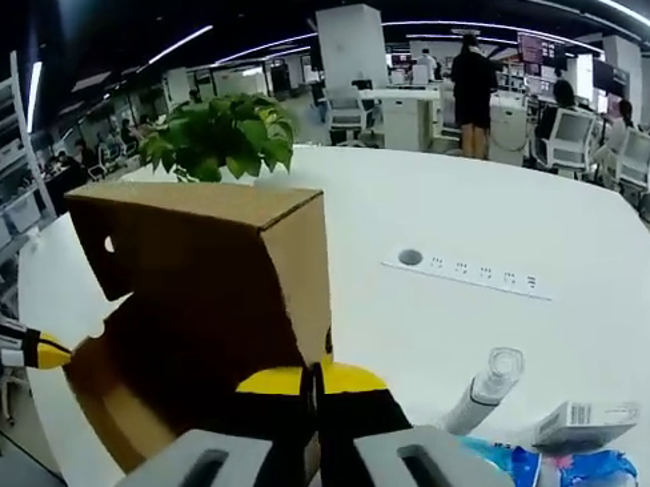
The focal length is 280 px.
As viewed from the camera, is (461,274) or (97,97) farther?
(97,97)

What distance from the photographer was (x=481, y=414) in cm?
17.0

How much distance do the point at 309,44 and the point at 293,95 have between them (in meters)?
1.201

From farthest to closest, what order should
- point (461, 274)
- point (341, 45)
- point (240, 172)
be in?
1. point (341, 45)
2. point (240, 172)
3. point (461, 274)

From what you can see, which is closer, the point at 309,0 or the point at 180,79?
the point at 309,0

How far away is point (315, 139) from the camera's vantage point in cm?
417.2

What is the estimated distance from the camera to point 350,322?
0.353 meters

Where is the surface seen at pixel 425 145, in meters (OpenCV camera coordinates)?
(1.175, -1.128, 2.969)

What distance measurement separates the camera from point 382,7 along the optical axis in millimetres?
4244

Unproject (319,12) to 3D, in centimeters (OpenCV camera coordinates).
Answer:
(-5.2, -457.6, 416.2)

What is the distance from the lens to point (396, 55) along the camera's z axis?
5.156 m

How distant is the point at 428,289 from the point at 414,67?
17.752 ft

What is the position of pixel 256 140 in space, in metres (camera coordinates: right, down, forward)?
(-0.140, -0.214, 0.540)

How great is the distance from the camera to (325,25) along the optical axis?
4.294m

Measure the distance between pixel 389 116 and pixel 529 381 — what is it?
301.8cm

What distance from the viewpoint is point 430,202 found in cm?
59.4

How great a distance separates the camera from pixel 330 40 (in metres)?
4.452

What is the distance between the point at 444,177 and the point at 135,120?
6549 millimetres

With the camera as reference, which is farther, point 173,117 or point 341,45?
point 341,45

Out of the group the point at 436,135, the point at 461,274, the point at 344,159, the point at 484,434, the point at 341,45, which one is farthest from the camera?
the point at 341,45

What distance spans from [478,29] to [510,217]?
248.63 inches

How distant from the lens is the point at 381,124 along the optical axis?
119.11 inches

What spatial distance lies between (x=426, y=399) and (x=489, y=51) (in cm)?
670.6
